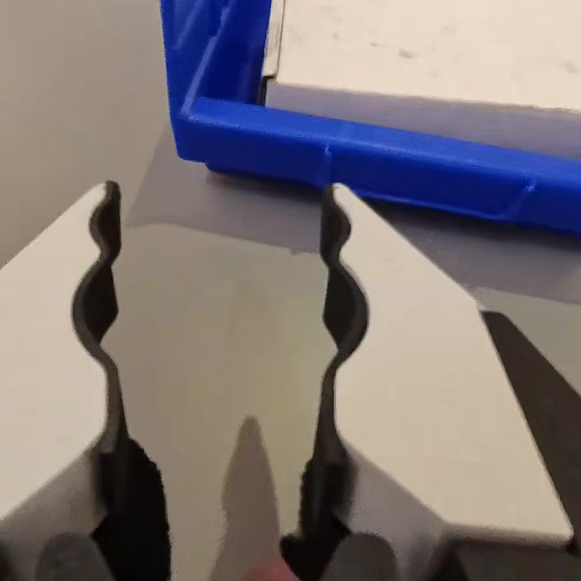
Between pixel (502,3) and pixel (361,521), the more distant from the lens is pixel (502,3).
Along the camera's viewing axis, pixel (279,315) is twenty-four centimetres out.
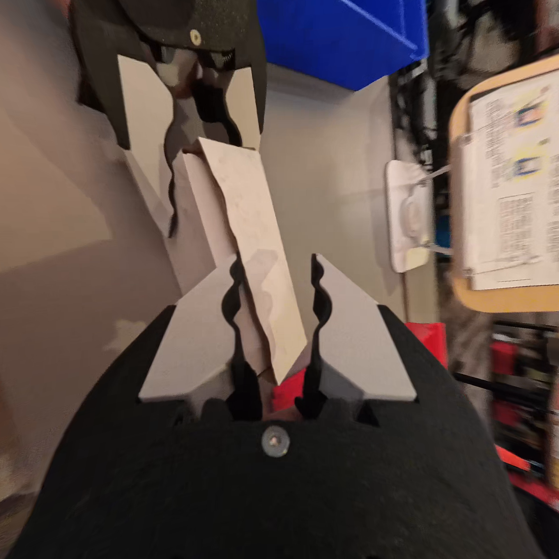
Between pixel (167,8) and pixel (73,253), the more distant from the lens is pixel (73,253).
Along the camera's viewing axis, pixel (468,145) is thirty-three centimetres out.
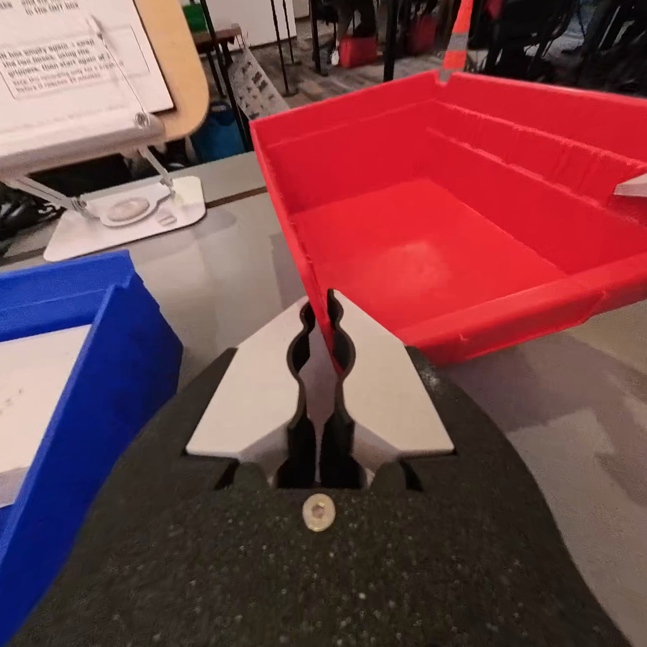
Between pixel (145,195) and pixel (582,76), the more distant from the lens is pixel (582,76).
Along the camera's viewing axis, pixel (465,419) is seven centimetres out.
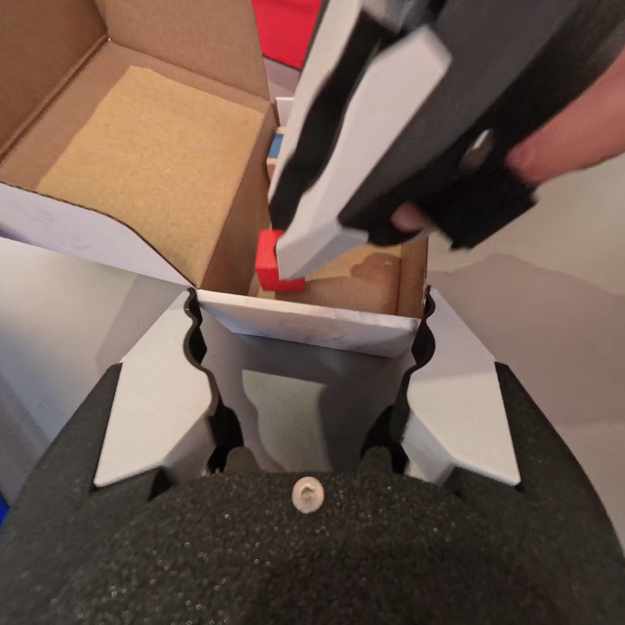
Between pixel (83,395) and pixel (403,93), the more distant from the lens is pixel (83,395).
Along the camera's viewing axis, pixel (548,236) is nineteen centimetres out.
